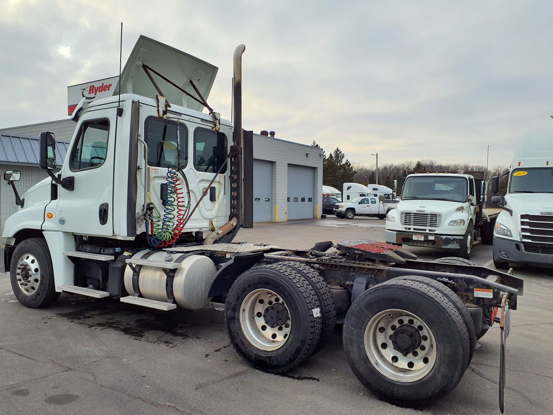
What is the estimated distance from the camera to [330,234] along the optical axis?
19.5 metres

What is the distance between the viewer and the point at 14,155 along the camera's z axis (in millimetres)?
16440

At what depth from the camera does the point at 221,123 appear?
657 cm

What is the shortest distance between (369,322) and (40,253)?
4.86 meters

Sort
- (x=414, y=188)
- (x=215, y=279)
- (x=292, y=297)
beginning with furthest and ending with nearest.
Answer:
(x=414, y=188) → (x=215, y=279) → (x=292, y=297)

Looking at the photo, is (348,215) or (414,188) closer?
(414,188)

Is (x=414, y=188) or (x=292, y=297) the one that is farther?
(x=414, y=188)

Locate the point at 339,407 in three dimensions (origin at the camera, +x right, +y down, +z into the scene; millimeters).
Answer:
(509, 1603, 3469)

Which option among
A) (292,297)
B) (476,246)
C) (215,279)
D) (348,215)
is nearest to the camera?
(292,297)

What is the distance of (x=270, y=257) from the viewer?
4986 mm

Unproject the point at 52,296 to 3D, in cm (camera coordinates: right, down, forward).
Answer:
(-322, 129, 623)

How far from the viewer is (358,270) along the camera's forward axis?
4318mm

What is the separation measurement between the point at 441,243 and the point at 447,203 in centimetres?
126

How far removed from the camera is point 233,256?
5095 mm

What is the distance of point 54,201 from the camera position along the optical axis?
6.09 meters

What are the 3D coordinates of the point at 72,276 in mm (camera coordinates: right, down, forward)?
(-2832, 953, 6007)

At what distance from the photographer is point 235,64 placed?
20.1 feet

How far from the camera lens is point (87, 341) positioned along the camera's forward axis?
16.5 feet

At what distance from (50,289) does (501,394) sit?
5686 mm

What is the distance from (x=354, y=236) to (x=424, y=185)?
19.7 feet

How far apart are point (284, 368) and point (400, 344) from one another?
3.75ft

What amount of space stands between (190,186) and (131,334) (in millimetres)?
2081

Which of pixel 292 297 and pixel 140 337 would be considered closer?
pixel 292 297
